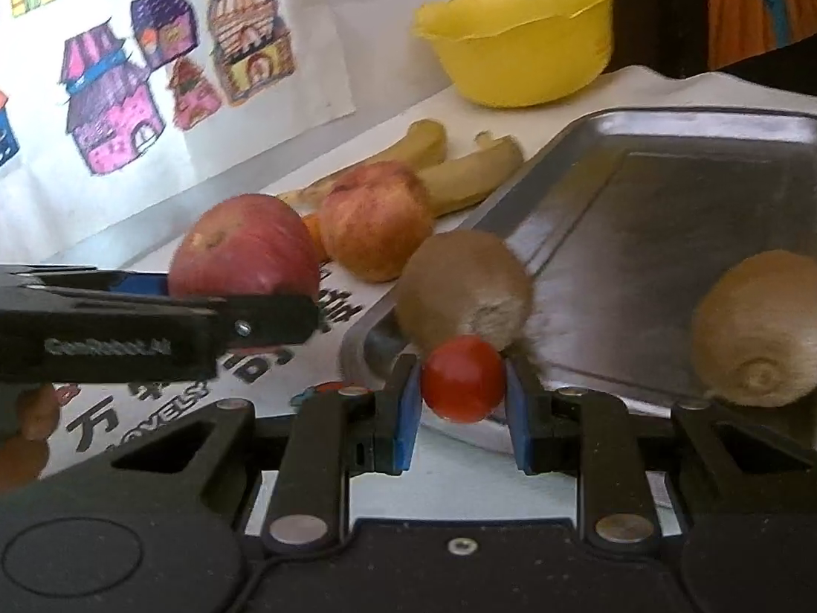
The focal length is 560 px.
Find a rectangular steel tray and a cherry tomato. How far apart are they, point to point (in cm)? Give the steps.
Rectangular steel tray: pixel (635, 207), depth ≈ 31.3 cm
Cherry tomato: pixel (462, 382), depth ≈ 13.5 cm
Gap in the image plane ≈ 11.4 cm
Depth gap = 31.3 − 13.5 = 17.8 cm
Distance = √(gap in the image plane² + depth gap²) = √(11.4² + 17.8²) = 21.1 cm
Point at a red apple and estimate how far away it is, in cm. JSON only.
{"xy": [252, 244], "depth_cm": 19.8}
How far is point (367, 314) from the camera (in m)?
0.256
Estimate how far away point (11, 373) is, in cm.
10.2
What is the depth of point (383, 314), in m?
0.254
